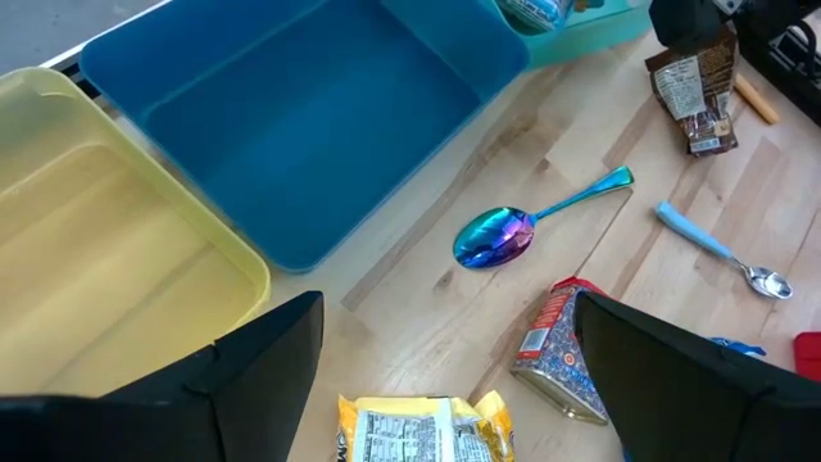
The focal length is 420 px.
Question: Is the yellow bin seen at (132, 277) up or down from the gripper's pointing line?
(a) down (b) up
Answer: (a)

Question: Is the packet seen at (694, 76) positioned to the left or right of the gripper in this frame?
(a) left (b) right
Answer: (b)

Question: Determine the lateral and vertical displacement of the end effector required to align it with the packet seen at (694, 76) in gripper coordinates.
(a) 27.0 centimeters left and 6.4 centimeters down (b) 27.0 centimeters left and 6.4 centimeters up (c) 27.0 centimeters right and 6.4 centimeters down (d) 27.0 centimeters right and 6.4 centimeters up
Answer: (d)

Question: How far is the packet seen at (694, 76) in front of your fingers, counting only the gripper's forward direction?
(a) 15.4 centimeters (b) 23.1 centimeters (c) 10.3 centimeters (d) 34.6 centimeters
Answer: (d)

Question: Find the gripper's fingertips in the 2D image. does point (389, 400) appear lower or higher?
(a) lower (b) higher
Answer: (a)

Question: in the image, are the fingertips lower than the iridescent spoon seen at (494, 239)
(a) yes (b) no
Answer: (a)

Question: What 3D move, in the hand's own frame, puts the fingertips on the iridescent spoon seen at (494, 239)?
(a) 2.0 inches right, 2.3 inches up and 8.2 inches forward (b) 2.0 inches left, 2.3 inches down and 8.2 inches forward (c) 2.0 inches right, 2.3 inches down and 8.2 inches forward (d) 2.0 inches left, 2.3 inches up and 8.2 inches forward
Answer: (c)

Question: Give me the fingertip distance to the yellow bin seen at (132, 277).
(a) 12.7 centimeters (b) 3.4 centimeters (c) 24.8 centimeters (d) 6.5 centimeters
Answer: (c)

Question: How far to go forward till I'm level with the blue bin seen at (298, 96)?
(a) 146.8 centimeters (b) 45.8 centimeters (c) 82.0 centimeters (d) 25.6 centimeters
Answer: (d)

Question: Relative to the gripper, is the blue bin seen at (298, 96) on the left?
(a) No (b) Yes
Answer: (b)

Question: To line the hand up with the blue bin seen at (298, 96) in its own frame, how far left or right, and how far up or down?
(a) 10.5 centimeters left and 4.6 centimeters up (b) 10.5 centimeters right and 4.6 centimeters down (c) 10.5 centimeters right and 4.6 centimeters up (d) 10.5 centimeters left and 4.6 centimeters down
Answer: (a)

